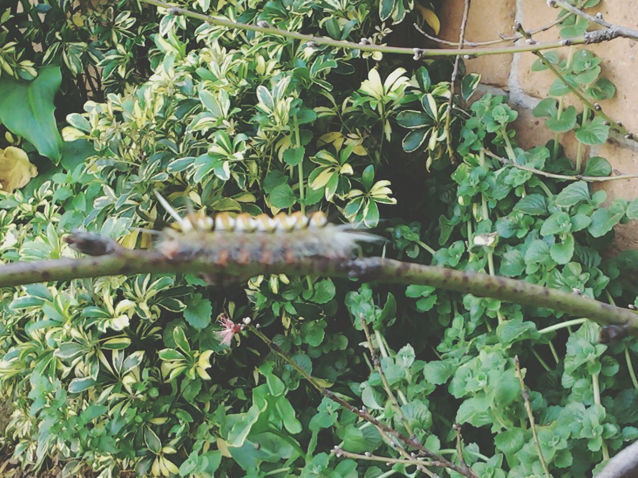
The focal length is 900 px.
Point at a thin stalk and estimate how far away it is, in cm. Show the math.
Pixel: (560, 105)
Opposite edges: (554, 159), (572, 45)
Span in the image = √((572 - 554)² + (159 - 45)²) = 115 px
Real span ≈ 11.6 cm
Depth = focal length × real span / span in the image = 900 × 11.6 / 115 = 90.8 cm
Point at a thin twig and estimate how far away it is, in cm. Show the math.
Pixel: (382, 375)
Opposite edges: (359, 316), (409, 433)
Span in the image = √((409 - 359)² + (433 - 316)²) = 127 px
Real span ≈ 11.4 cm
Depth = focal length × real span / span in the image = 900 × 11.4 / 127 = 80.8 cm
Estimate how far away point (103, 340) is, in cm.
94.0
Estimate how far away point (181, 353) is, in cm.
93.1
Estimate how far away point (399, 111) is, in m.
0.970
